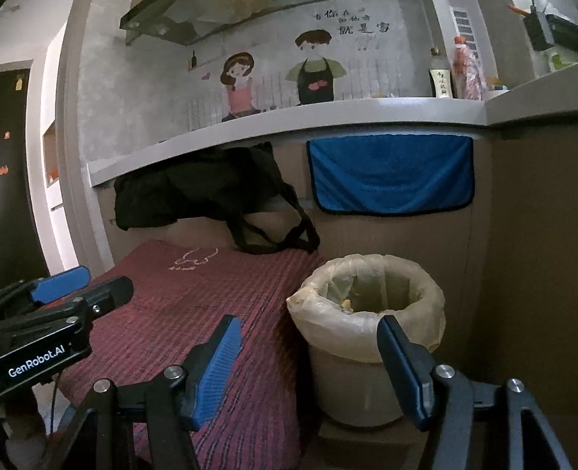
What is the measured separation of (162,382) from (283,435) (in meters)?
0.32

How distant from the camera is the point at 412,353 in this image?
8.1cm

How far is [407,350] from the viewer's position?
8.3cm

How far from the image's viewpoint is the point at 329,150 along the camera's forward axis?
0.53 m

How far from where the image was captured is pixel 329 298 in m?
0.47

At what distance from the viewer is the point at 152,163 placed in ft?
2.31

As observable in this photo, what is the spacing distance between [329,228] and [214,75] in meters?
1.10

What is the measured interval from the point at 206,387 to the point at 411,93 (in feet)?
3.77

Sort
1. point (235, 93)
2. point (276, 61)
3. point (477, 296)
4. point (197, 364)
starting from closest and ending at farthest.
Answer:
point (197, 364) < point (477, 296) < point (276, 61) < point (235, 93)

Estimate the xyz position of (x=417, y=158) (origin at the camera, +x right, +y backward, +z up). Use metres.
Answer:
(0.256, -0.470, 0.160)

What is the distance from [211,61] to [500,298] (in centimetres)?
152.4

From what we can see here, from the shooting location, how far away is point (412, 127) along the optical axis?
0.47 meters

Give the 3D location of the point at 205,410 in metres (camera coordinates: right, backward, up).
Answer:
(-0.028, -0.068, -0.056)

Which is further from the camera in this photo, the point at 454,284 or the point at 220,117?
the point at 220,117

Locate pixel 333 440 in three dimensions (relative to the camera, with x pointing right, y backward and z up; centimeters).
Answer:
(8.2, -40.1, -41.1)

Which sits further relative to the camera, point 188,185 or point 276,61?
point 276,61

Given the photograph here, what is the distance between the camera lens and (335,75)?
3.151ft

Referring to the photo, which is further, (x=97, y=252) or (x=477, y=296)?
(x=97, y=252)

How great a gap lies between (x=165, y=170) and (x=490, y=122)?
0.82 m

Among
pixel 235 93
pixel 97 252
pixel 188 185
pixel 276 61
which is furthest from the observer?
pixel 235 93

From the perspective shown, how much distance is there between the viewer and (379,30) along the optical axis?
2.689ft

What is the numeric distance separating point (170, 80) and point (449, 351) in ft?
5.88

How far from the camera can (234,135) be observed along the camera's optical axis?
0.58m
